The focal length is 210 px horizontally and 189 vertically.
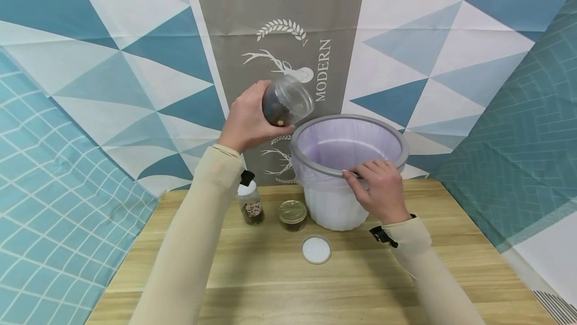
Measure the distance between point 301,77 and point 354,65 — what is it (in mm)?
128

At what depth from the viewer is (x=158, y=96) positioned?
1.624 feet

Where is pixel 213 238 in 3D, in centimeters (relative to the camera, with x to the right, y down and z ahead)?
(-11.8, 12.6, 31.1)

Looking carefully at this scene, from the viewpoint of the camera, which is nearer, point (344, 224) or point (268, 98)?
point (268, 98)

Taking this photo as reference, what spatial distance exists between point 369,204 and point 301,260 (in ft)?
0.974

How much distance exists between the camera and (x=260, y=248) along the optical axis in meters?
0.571

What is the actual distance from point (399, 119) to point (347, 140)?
0.485 feet

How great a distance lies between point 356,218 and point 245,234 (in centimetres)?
31.8

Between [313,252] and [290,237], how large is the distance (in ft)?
0.252

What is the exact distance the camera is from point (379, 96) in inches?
21.43

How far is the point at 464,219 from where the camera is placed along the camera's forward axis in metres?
0.619

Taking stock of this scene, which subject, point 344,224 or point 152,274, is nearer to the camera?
point 152,274

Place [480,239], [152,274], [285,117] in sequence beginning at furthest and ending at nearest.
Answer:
[480,239] > [285,117] > [152,274]

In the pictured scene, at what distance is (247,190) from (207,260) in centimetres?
24.6

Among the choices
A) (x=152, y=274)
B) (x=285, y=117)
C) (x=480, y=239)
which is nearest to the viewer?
(x=152, y=274)

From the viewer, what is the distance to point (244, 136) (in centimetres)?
33.0

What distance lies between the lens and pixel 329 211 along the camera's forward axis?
531mm

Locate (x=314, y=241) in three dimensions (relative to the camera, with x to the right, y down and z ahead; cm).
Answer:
(5.8, 24.8, 58.7)

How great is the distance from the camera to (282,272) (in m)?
0.528

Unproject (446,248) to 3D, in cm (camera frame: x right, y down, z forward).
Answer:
(41.5, 25.8, 56.7)

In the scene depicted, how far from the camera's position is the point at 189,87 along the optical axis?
0.479m

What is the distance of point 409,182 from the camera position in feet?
2.492
